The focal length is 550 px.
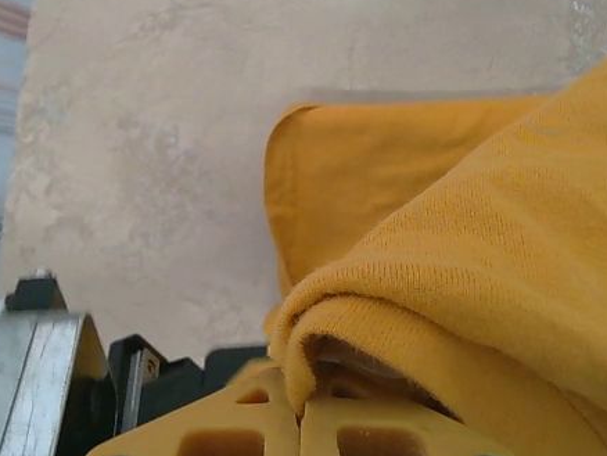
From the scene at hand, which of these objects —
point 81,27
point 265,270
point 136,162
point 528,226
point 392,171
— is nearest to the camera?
point 528,226

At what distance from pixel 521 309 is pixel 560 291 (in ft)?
0.051

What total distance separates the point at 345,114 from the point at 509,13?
0.335ft

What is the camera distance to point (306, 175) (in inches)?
13.00

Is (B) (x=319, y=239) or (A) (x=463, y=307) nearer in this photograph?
(A) (x=463, y=307)

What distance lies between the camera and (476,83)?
28.8cm

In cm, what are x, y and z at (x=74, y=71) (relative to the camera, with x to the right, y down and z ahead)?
(-20.5, -14.0, 47.9)

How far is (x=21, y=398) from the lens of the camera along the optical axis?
111 millimetres

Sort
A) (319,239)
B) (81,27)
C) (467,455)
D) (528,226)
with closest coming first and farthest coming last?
(467,455)
(528,226)
(319,239)
(81,27)

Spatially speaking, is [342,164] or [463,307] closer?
[463,307]

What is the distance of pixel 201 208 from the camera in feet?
1.279

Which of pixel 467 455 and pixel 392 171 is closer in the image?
pixel 467 455

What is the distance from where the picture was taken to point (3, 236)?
527 millimetres

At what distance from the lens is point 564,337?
8.1 cm

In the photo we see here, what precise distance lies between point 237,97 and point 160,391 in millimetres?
249

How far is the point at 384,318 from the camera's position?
0.249 feet

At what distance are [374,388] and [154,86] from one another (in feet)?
1.266

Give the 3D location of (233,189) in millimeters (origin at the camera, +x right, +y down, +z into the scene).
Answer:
(-48, -27, 375)

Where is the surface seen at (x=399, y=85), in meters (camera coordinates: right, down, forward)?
(0.056, -0.083, 0.312)

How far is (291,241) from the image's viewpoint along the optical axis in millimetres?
336

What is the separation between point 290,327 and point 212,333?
31.1 centimetres

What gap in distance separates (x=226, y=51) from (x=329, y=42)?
84 millimetres

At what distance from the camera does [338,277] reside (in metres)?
0.077
